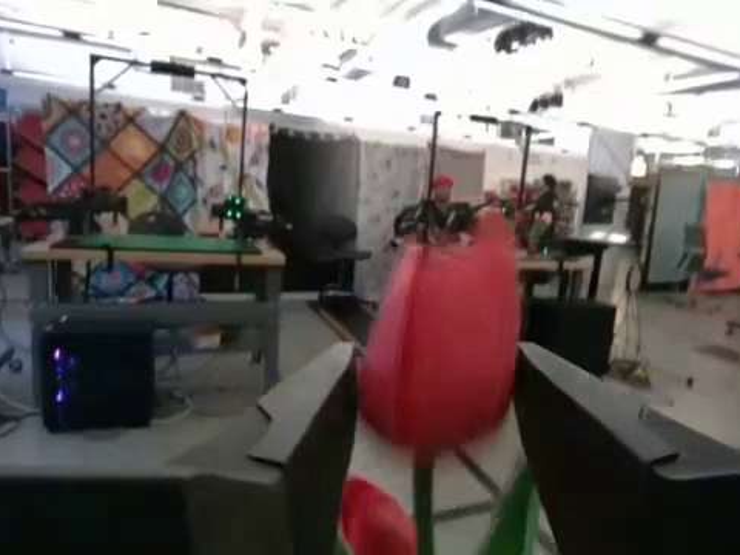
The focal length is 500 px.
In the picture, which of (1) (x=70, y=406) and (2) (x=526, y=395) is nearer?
(2) (x=526, y=395)

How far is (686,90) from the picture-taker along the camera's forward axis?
4958 mm

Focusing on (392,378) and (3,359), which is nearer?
(392,378)

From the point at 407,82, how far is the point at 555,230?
8.269 feet

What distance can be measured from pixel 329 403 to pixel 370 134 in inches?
226.50

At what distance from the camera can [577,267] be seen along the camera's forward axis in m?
3.864

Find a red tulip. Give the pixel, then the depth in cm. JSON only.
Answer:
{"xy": [438, 347], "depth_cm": 9.5}

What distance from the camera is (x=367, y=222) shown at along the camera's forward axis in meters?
5.724

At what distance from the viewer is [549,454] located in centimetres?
8.3

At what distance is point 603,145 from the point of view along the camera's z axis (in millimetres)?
4968

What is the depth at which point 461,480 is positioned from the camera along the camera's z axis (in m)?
2.277

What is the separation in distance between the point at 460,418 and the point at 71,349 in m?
2.773

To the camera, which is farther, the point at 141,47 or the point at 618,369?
the point at 141,47

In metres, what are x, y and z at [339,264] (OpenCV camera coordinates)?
(-0.329, -0.147, 5.671)

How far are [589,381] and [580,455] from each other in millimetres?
14

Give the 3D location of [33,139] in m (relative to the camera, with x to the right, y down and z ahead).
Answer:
(-2.924, -1.201, 4.464)

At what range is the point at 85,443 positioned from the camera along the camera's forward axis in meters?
2.394

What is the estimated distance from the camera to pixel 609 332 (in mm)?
3616
